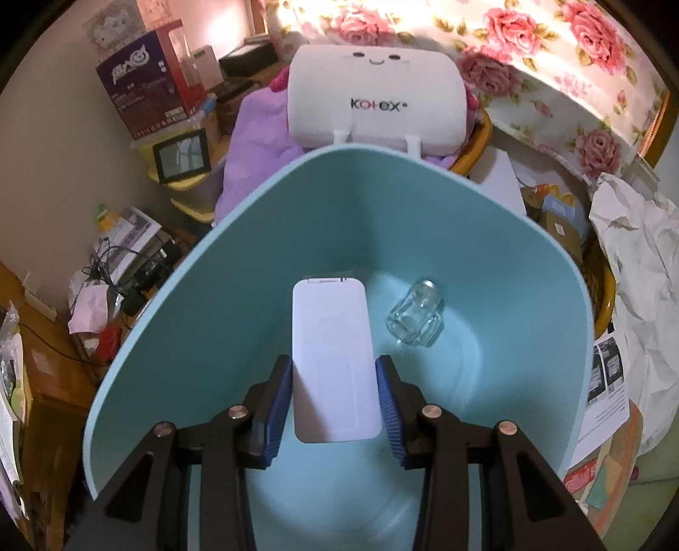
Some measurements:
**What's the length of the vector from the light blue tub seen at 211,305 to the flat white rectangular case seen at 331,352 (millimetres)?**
77 millimetres.

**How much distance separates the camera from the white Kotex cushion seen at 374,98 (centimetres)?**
40.2 centimetres.

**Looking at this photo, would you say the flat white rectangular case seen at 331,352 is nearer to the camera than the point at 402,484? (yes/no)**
Yes.

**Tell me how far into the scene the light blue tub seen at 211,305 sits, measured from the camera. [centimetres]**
14.5 centimetres.

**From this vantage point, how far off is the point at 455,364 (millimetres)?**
259 millimetres.

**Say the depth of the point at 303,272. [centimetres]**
23.7 centimetres.

